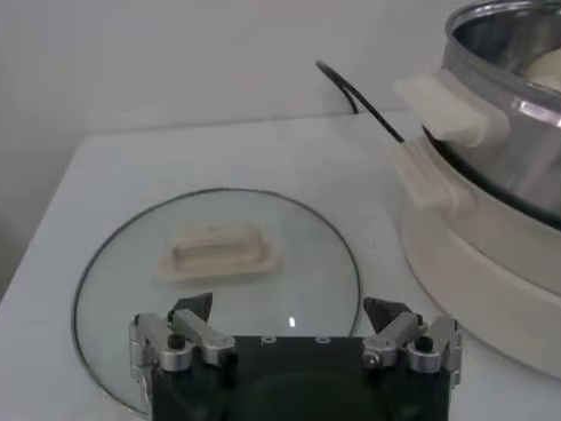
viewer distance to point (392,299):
36 cm
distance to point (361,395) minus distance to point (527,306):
-14 cm
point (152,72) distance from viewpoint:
54 cm
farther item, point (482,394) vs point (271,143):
point (271,143)
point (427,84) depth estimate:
26 cm
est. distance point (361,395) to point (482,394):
23 cm
